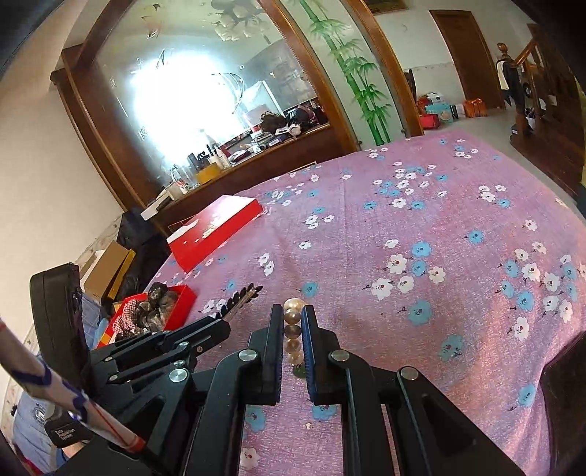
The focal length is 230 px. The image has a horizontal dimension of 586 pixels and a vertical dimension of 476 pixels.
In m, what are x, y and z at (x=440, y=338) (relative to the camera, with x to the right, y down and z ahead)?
(0.122, 0.069, 0.143)

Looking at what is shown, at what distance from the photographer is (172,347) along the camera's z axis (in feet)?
0.52

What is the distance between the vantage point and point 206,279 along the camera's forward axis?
39.9 cm

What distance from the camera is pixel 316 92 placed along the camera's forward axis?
0.58 m

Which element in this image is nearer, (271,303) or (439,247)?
(439,247)

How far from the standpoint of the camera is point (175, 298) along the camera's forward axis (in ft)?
1.15

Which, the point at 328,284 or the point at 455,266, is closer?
the point at 455,266

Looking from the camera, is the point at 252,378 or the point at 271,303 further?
the point at 271,303

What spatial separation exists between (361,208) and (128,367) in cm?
36.6

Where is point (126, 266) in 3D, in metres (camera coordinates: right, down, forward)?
(-0.904, 0.072, 1.006)

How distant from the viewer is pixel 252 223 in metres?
0.50

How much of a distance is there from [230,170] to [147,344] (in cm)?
77.4

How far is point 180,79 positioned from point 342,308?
1205mm

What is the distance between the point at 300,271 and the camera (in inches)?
11.60

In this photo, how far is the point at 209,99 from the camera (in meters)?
0.81

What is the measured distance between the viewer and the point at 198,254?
46.6cm

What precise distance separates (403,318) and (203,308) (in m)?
0.28

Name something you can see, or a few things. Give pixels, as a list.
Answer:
- pearl bracelet [293,329]
